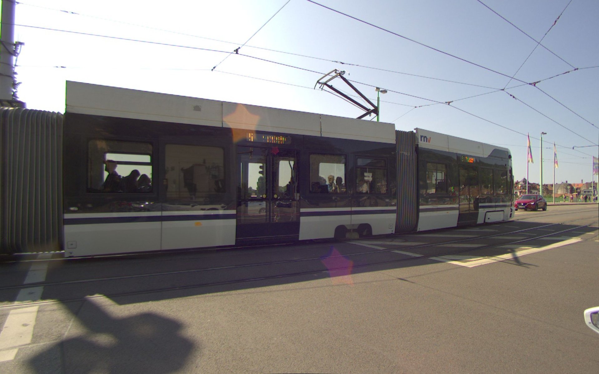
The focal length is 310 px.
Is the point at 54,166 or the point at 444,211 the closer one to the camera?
the point at 54,166

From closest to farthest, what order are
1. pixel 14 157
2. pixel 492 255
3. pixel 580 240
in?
pixel 14 157, pixel 492 255, pixel 580 240

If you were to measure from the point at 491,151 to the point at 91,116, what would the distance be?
602 inches

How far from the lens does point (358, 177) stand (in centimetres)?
923

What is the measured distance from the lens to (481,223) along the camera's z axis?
1297cm

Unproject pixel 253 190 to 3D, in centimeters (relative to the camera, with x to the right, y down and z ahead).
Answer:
(-123, 3, 775)

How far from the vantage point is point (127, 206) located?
254 inches

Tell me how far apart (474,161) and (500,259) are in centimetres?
756

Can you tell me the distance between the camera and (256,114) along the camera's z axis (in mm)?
7931

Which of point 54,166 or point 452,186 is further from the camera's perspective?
point 452,186

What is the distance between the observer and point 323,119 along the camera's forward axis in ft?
28.6

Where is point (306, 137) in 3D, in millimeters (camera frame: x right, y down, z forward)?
(143, -1359, 8471)

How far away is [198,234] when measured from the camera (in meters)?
7.16

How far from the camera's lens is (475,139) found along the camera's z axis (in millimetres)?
13308

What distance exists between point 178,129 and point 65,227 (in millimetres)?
2929

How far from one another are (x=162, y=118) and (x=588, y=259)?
980cm

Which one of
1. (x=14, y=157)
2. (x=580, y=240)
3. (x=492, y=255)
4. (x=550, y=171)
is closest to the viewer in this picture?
(x=14, y=157)

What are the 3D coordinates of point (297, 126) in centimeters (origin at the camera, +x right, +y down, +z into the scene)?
(-12, -164, 836)

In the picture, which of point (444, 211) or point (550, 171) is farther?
point (550, 171)

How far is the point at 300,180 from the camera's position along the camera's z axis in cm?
1018

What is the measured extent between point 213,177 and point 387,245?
15.9 ft

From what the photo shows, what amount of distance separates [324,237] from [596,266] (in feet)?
20.0

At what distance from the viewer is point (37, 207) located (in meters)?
6.03
